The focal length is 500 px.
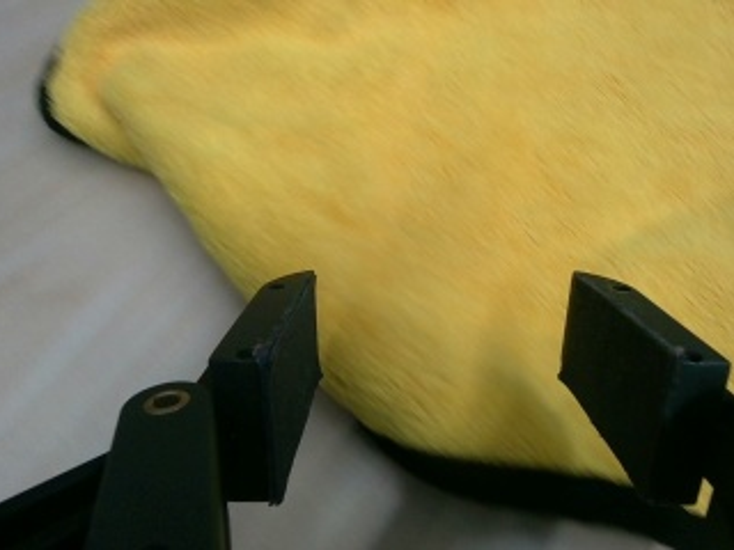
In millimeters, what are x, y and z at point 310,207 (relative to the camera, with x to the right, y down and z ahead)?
(-17, -21, 156)

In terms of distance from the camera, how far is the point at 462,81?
19.1 centimetres

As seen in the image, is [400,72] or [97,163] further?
[400,72]

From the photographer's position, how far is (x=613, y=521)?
10.4 cm

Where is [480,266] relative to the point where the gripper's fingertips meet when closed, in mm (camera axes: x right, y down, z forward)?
(18, -10, 38)

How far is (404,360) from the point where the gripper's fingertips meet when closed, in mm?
27

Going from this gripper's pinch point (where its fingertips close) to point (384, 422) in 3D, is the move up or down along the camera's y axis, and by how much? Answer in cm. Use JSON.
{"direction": "down", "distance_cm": 3.1}

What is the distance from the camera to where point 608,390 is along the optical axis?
0.083 m

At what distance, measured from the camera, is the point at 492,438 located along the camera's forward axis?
0.128 metres

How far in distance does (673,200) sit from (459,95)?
87 mm

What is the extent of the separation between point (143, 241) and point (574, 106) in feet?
0.528

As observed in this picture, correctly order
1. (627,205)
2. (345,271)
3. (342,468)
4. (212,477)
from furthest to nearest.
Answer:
(627,205) > (345,271) > (342,468) > (212,477)

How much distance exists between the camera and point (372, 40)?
0.195 meters

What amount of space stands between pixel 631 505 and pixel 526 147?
120 mm

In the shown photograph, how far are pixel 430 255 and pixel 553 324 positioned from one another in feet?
0.137

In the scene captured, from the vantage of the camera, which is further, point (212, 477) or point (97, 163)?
point (97, 163)

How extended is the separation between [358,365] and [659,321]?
0.076 metres

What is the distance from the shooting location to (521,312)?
5.71 inches

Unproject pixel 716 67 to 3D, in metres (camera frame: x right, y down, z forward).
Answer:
(0.153, -0.091, 0.207)

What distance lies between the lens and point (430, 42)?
20.0 centimetres

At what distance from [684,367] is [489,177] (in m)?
0.113

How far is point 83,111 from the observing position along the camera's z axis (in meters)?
0.159

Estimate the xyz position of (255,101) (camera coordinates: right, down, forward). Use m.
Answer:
(-0.037, -0.059, 0.171)

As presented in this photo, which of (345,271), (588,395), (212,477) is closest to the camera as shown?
(212,477)

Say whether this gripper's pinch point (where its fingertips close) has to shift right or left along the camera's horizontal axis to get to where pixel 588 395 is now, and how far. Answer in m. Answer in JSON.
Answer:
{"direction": "right", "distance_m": 0.024}

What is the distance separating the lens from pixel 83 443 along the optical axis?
124mm

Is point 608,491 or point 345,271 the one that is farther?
point 345,271
